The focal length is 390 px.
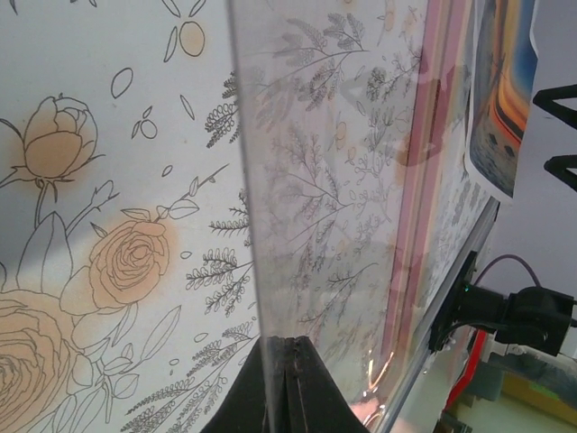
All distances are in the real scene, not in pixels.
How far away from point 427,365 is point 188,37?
59.6 centimetres

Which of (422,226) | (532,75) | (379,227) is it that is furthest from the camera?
(532,75)

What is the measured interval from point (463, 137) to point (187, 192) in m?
0.364

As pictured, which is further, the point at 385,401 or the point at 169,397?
the point at 385,401

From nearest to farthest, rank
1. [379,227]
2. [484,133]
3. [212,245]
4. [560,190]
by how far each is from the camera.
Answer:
[212,245], [379,227], [484,133], [560,190]

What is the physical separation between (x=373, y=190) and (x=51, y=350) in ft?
0.642

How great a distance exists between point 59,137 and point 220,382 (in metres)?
0.120

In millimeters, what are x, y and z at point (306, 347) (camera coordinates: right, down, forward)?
(4, 27, 82)

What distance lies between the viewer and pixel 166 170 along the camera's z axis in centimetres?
11.2

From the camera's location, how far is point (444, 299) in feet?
1.883

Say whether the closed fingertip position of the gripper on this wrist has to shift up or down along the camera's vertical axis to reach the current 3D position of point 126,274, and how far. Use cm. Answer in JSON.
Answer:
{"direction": "up", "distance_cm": 1.8}

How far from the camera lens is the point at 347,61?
180 mm

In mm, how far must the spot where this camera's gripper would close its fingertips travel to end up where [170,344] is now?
55

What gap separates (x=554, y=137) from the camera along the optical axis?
0.711 m

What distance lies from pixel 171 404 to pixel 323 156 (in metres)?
0.122

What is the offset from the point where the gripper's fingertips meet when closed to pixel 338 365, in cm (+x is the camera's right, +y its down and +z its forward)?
(3.7, 7.4, 19.0)

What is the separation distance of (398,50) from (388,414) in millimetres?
389

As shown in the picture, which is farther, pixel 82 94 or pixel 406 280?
pixel 406 280

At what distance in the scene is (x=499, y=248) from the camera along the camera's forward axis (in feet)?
2.914

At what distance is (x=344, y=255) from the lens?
239mm

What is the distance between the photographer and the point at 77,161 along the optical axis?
0.090m

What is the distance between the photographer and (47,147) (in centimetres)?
8.4

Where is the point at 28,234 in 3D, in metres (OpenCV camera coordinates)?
(-0.059, 0.004, 0.085)

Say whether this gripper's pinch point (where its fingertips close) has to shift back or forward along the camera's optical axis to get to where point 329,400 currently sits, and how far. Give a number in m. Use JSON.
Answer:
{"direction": "back", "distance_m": 0.034}

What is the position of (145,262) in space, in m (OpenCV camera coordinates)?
(-0.043, 0.014, 0.115)

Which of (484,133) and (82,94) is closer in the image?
(82,94)

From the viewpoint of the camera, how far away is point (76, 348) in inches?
4.05
